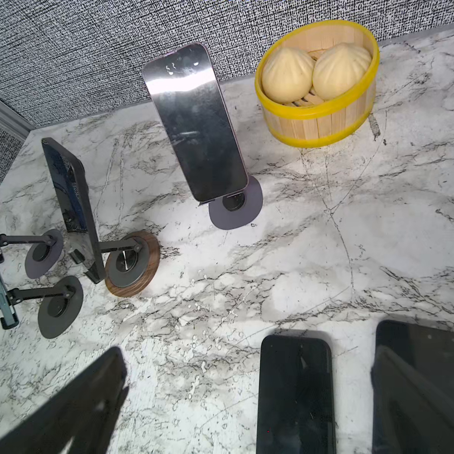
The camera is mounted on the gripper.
**Would a 10 cm advance of the TCP along its approach vector fall short of the black phone at (294, 429)? Answer yes or no.**
No.

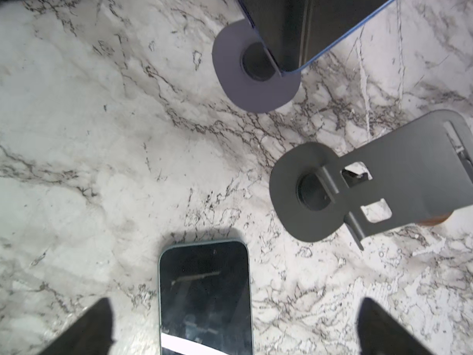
**Would a 20 cm advance of the TCP along its approach vector fall short of the black phone at (203, 271)? Answer yes or no.**
No.

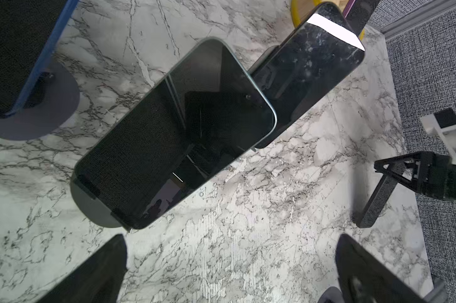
**Would a 5 cm advance of the TCP along its approach vector fall short of the dark grey stand at (33, 122)? Answer yes or no.**
Yes.

